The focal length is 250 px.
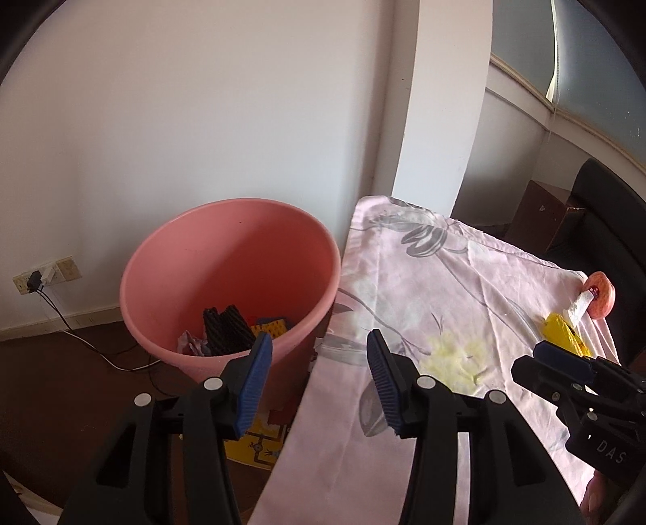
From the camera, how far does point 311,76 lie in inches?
17.62

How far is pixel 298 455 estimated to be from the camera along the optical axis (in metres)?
0.129

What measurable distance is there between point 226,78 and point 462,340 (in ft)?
2.076

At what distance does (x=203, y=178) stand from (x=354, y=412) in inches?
23.74

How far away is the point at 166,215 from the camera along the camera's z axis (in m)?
0.561

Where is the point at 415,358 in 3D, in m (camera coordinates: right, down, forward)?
(0.082, 0.073, 0.198)

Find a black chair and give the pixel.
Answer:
(606, 226)

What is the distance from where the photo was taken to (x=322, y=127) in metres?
0.551

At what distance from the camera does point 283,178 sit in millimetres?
621

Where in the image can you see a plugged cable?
(36,281)

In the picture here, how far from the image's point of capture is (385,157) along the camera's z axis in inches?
23.96

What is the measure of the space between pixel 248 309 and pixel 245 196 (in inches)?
14.05

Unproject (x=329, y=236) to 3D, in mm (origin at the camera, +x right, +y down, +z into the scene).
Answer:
(8, -38, 250)

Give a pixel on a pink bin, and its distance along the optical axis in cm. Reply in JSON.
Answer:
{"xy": [230, 279], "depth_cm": 35.3}

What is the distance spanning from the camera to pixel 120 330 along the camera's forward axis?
2.223 feet

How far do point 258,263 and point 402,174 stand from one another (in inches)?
18.11

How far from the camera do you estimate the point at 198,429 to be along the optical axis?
53mm

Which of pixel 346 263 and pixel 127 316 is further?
pixel 346 263

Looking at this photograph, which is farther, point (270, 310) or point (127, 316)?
point (270, 310)

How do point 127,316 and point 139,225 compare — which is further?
point 139,225
